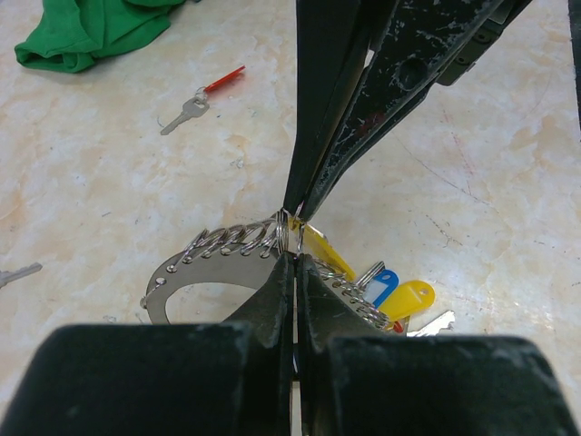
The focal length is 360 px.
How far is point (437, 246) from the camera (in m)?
0.248
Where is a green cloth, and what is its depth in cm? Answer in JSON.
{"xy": [77, 32], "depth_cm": 34.2}
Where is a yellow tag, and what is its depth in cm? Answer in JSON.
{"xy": [313, 238], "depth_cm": 16.5}
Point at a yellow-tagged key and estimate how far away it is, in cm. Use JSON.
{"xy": [414, 295], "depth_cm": 22.8}
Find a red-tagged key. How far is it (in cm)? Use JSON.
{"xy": [234, 73], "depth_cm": 34.1}
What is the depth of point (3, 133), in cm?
35.8
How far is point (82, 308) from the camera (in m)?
0.256
